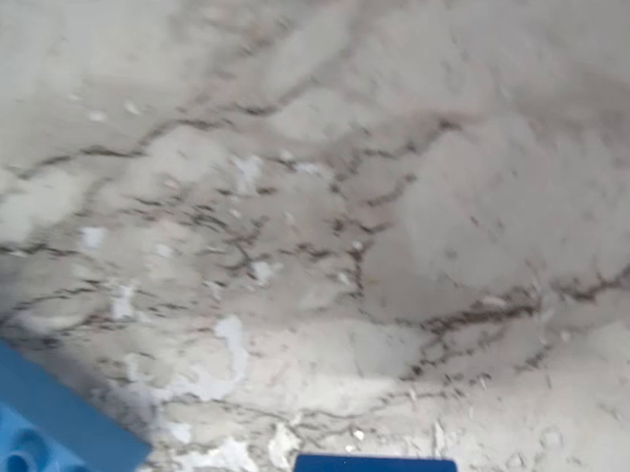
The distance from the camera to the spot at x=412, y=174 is 13.2 centimetres.
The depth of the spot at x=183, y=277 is 14.7 centimetres.
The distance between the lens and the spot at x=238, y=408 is 14.9 centimetres.
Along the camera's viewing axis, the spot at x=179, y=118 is 14.2 centimetres out.
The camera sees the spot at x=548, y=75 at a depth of 12.4 centimetres.
